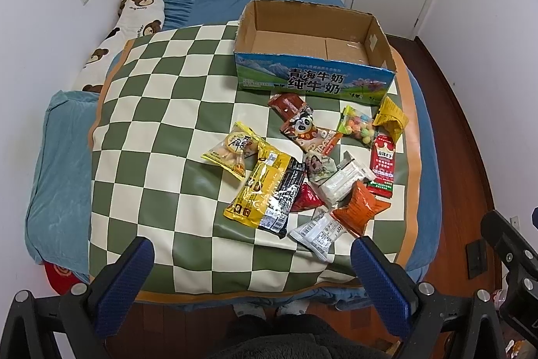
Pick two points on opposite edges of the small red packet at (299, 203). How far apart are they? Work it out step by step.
Physical size ≈ 6.9 cm
Endpoints: (290, 211), (314, 192)
Apparent size = √((314 - 290)² + (211 - 192)²) = 31 px
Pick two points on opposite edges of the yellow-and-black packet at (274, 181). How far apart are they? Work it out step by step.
Physical size ≈ 18.8 cm
Endpoints: (252, 227), (288, 154)
Apparent size = √((288 - 252)² + (227 - 154)²) = 81 px
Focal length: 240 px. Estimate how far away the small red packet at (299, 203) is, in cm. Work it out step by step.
Distance from the camera = focal length · physical size / apparent size = 240 · 6.9 / 31 = 53.4 cm
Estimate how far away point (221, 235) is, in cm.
49.6
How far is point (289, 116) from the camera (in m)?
0.583
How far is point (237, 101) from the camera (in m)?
0.607
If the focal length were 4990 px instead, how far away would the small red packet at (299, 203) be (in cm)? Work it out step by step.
Distance from the camera = focal length · physical size / apparent size = 4990 · 6.9 / 31 = 1110.7 cm
